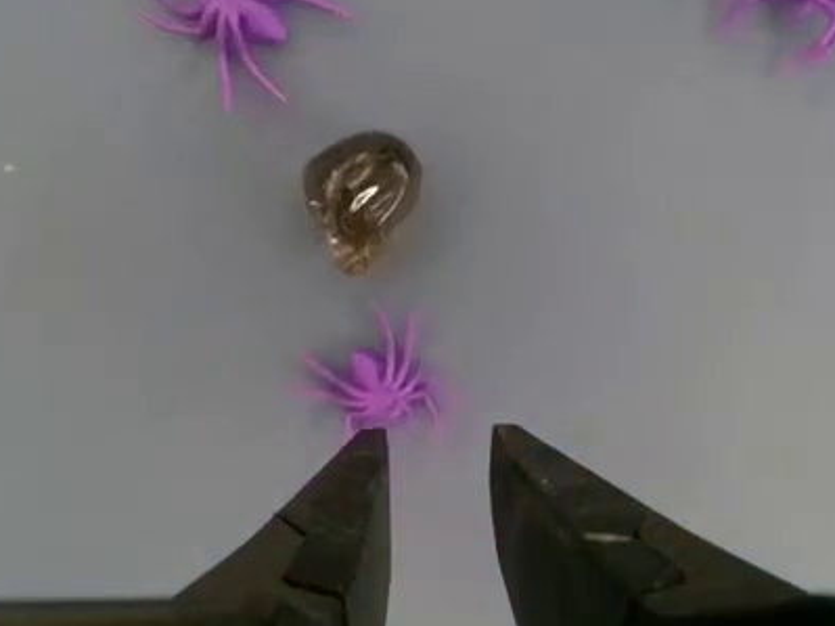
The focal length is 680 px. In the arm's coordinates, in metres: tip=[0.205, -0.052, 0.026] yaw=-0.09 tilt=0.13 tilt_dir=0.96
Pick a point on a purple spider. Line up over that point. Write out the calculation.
Purple spider: pixel (384, 388)
Spot straight below the gripper: (410, 409)
Gap right in the image ≈ -0.005 m
Gap up in the image ≈ 0.005 m
Image right, in the arm's axes = (cos(yaw), sin(yaw)) = (cos(-0.09), sin(-0.09)) = (0.996, -0.090)
Image up, in the arm's axes = (-sin(yaw), cos(yaw)) = (0.090, 0.996)
Move = gap right × image right + gap up × image up = -0.005 × (0.996, -0.090) + 0.005 × (0.090, 0.996) = (-0.005, 0.005) m
Goal = tip + move = (0.205, -0.052) + (-0.005, 0.005) = (0.200, -0.047) m
Distance to move = √((-0.005)² + 0.005²) = 0.007 m
Lined up already (within 0.02 m)? 0.007 < 0.02, so yes
